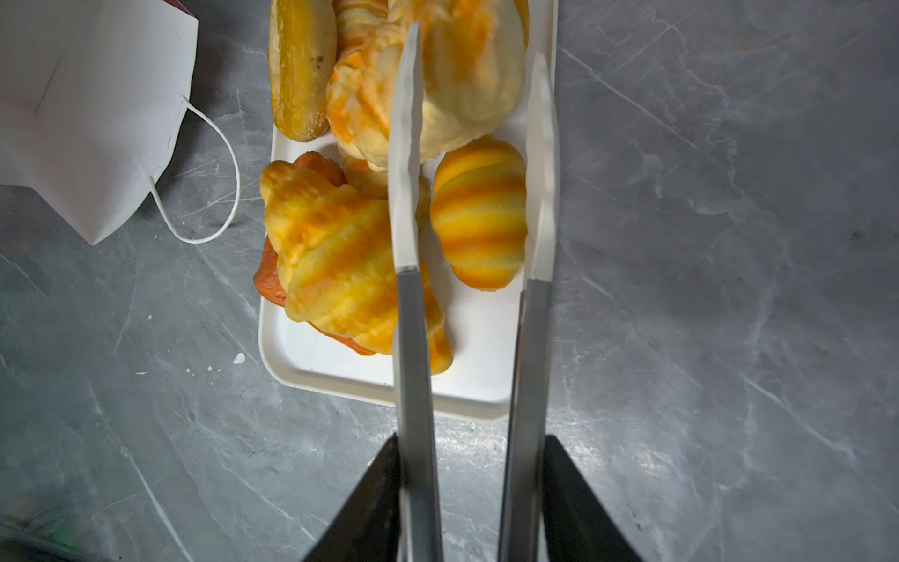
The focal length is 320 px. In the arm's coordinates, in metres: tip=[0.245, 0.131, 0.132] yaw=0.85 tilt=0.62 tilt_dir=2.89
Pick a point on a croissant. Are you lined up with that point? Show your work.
Croissant: pixel (479, 223)
Where the gripper would land if it went straight down: (466, 451)
Offset right in the image ~ -0.015 m, ignoring height (the point only appears right of the landing spot because of the viewpoint)
Offset up in the image ~ 0.081 m
Image right, in the arm's axes = (cos(yaw), sin(yaw)) = (cos(0.85), sin(0.85)) = (0.660, 0.751)
Image up, in the arm's axes = (-sin(yaw), cos(yaw)) = (-0.751, 0.660)
Move = offset right * image right + offset up * image up = -0.015 * (0.660, 0.751) + 0.081 * (-0.751, 0.660) = (-0.071, 0.042) m
Target = tip + move = (0.245, 0.131) + (-0.071, 0.042) = (0.174, 0.173) m
Length of the move = sqrt((-0.071)**2 + 0.042**2) = 0.082 m
Lined up (within 0.02 m)? 0.082 >= 0.02, so no
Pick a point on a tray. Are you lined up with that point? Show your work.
Tray: pixel (307, 361)
Where the gripper would land if it went straight down: (466, 451)
Offset right in the image ~ -0.173 m
Offset up in the image ~ -0.005 m, ignoring height (the point only appears above the landing spot because of the viewpoint)
Image right, in the arm's axes = (cos(yaw), sin(yaw)) = (cos(0.85), sin(0.85)) = (0.660, 0.751)
Image up, in the arm's axes = (-sin(yaw), cos(yaw)) = (-0.751, 0.660)
Move = offset right * image right + offset up * image up = -0.173 * (0.660, 0.751) + (-0.005) * (-0.751, 0.660) = (-0.110, -0.133) m
Target = tip + move = (0.245, 0.131) + (-0.110, -0.133) = (0.135, -0.002) m
Length of the move = sqrt((-0.110)**2 + (-0.133)**2) = 0.173 m
Lined up (within 0.02 m)? 0.173 >= 0.02, so no
